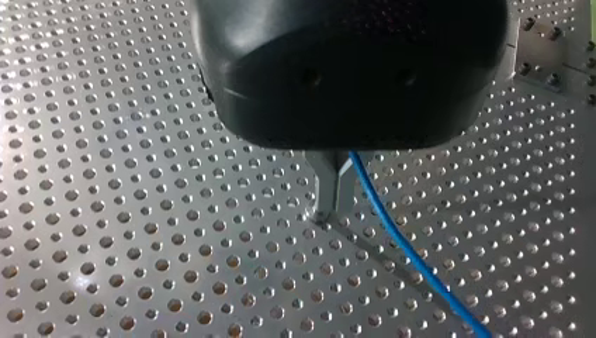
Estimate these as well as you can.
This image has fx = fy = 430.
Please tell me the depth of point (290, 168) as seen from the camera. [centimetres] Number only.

33.3

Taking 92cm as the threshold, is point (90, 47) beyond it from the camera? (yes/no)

No.

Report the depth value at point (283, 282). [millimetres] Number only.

284

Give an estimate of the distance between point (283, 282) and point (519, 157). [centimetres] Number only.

23.7

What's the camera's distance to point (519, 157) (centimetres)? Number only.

37.2

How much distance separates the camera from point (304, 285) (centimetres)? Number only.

28.4

